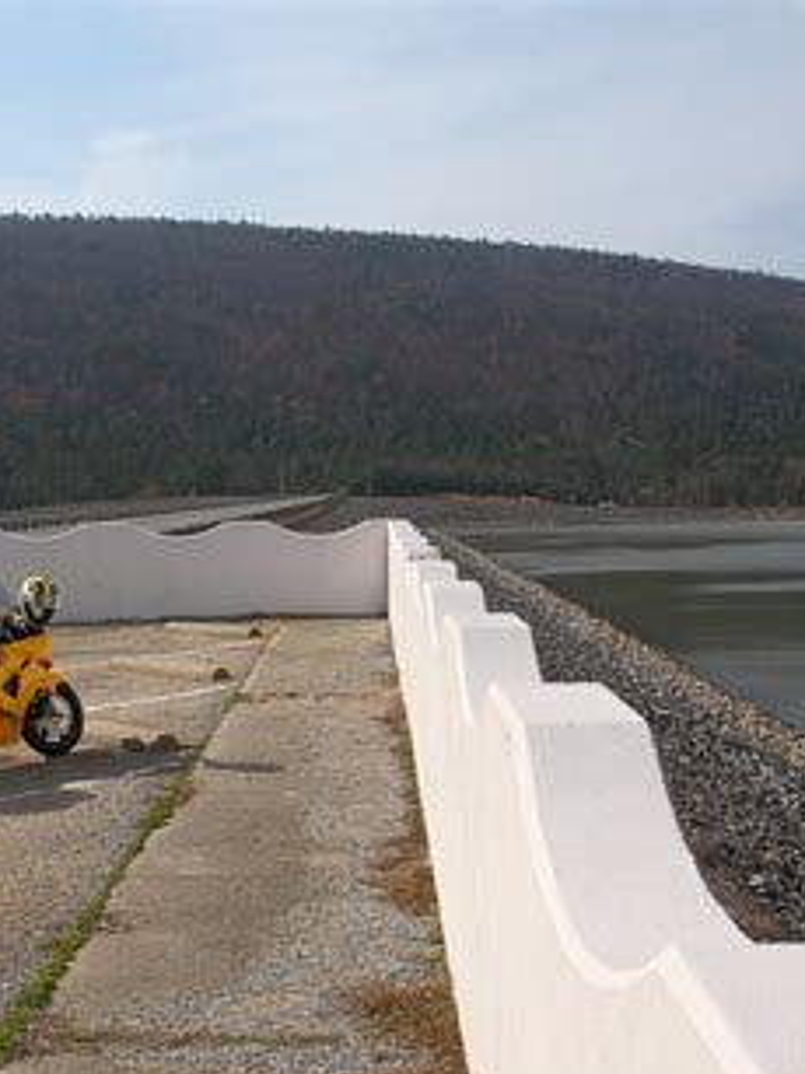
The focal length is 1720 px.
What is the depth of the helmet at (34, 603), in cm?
982.8
